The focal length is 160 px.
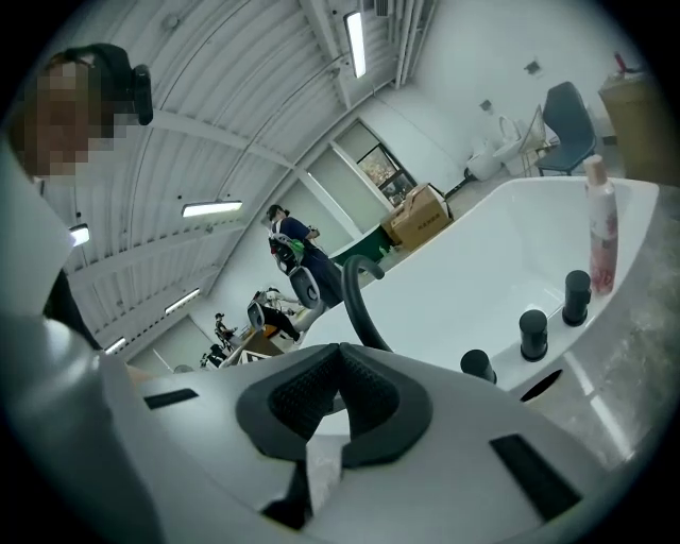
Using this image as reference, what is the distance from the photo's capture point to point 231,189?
94.46 inches

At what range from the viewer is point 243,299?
4584 millimetres

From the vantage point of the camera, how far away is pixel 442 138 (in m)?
2.399

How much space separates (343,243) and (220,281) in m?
4.230

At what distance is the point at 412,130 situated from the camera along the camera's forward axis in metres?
2.483

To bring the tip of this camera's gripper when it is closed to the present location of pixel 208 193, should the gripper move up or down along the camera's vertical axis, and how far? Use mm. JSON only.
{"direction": "up", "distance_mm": 1276}

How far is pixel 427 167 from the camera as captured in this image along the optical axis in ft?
8.975

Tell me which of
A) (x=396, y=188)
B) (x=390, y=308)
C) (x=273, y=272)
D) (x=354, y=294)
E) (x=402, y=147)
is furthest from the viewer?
(x=273, y=272)

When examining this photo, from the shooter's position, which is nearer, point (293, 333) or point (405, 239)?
point (405, 239)

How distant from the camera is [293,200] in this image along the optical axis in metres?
3.503

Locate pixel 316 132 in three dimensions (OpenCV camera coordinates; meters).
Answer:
(-0.530, -2.727, 2.599)

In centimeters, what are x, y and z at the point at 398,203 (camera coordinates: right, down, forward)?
(127.2, -148.8, 337.1)

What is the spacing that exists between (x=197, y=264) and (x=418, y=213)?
489.4cm

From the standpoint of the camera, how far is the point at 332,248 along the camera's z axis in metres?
3.758

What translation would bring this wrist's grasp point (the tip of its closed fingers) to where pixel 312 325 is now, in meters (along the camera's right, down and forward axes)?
(-0.200, 0.340, 0.963)

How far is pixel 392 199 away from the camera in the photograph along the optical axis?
335.5 cm

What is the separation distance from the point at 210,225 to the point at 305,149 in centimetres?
247.6

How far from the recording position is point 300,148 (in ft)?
9.050

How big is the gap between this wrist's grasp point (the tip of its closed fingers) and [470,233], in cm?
91.0

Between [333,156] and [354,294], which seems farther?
[333,156]

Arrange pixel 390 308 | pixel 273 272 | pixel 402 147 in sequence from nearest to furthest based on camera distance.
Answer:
pixel 390 308
pixel 402 147
pixel 273 272

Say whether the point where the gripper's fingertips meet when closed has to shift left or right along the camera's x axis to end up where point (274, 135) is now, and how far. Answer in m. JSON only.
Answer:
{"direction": "left", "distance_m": 1.111}

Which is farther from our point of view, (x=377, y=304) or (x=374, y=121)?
(x=374, y=121)

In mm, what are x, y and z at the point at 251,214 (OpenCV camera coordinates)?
(-2190, -1321, 3431)

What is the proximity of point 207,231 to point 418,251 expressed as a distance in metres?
3.261

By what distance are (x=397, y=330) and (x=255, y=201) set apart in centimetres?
394.3

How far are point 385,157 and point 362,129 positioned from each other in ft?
2.612
